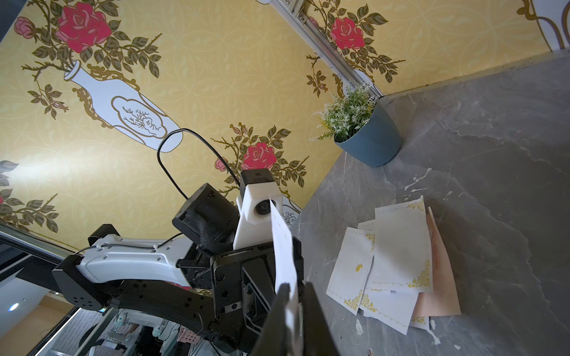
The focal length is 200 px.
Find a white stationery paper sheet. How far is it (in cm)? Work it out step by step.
Location: (400, 272)
Edge pixels: (390, 205), (402, 291)
Size in the image = sqrt((402 - 390)^2 + (291 - 205)^2) = 87 px
Real size ≈ 14.6 cm
Depth = focal length * real size / size in the image = 200 * 14.6 / 87 = 33.6 cm
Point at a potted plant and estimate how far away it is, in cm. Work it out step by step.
Location: (361, 126)
Edge pixels: (334, 100), (381, 165)
Size in the image = sqrt((381 - 334)^2 + (165 - 100)^2) = 80 px
Real size ≈ 18.6 cm
Depth = focal length * real size / size in the image = 200 * 18.6 / 80 = 46.5 cm
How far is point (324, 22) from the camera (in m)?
0.637
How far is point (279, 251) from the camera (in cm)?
11.4
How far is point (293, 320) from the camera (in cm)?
7.2
